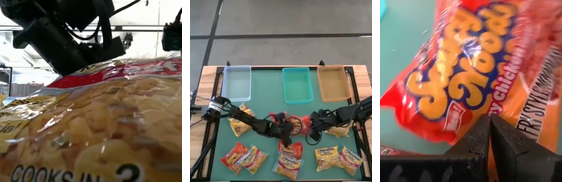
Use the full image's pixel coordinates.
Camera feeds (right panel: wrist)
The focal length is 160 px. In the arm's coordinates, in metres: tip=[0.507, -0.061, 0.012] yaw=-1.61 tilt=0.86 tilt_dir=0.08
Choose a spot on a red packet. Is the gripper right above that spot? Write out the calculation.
Red packet: at (478, 66)
Going straight down, the gripper lands at: (489, 121)
Offset right in the picture ≈ -0.004 m
Offset up in the picture ≈ 0.026 m
Picture right, in the arm's axes = (cos(yaw), sin(yaw)) = (cos(-1.61), sin(-1.61)) = (-0.039, -0.999)
Picture up, in the arm's axes = (-sin(yaw), cos(yaw)) = (0.999, -0.039)
Move = offset right × picture right + offset up × picture up = -0.004 × (-0.039, -0.999) + 0.026 × (0.999, -0.039) = (0.026, 0.003) m
Target = tip + move = (0.507, -0.061) + (0.026, 0.003) = (0.533, -0.058) m
Distance to move = √(0.026² + 0.003²) = 0.026 m
Lined up (within 0.02 m)? 0.026 ≥ 0.02, so no
